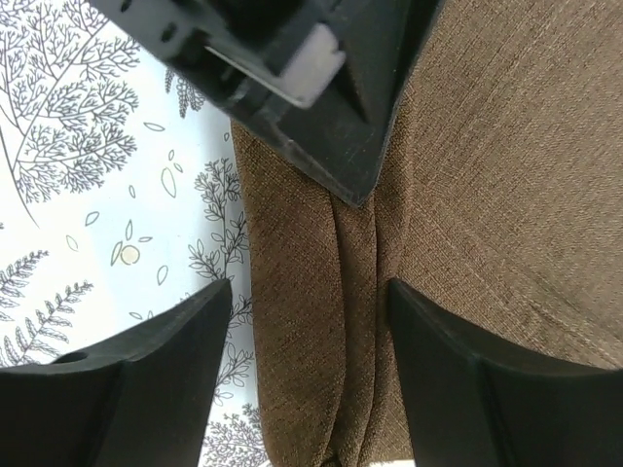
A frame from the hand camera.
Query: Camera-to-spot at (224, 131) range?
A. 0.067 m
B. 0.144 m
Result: B. 0.144 m
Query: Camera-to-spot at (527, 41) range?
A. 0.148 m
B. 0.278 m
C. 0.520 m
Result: A. 0.148 m
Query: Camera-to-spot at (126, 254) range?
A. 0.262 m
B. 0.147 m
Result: B. 0.147 m
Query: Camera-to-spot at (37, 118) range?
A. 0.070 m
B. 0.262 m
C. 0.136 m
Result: C. 0.136 m
